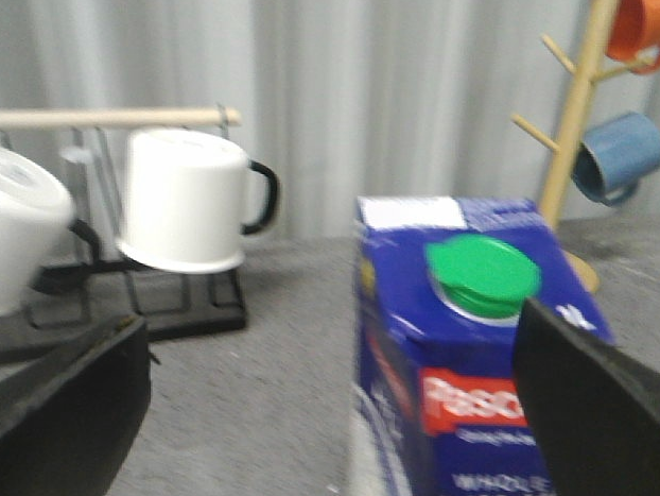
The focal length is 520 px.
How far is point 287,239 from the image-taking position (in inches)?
24.61

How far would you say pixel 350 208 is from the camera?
639mm

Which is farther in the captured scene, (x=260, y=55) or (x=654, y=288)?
(x=654, y=288)

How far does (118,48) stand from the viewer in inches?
19.73

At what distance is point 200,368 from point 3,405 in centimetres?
36.4

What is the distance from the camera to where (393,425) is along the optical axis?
8.18 inches

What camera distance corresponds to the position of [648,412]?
0.066 m

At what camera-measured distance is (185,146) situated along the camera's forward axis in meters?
0.360

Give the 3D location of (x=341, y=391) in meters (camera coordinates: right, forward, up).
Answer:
(0.008, 0.400, -0.108)

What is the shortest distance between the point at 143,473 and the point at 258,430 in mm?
75

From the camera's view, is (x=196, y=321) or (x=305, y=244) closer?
(x=196, y=321)

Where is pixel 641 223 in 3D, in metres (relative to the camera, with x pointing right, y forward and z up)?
(0.430, 0.721, 0.034)

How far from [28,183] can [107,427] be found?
1.090 feet

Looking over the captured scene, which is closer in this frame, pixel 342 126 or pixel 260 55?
pixel 260 55

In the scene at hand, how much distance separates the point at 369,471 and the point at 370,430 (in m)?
0.017

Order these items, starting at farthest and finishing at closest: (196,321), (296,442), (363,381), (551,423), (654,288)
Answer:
(654,288) → (196,321) → (296,442) → (363,381) → (551,423)

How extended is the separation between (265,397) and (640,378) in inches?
13.48

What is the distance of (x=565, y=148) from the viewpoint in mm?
496

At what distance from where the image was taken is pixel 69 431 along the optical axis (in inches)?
2.87

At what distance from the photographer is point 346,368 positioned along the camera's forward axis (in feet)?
1.391

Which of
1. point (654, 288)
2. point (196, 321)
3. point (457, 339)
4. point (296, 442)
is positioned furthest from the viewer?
point (654, 288)

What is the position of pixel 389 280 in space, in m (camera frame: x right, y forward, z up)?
(0.020, 0.172, -0.011)

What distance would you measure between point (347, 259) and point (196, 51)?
27.0cm
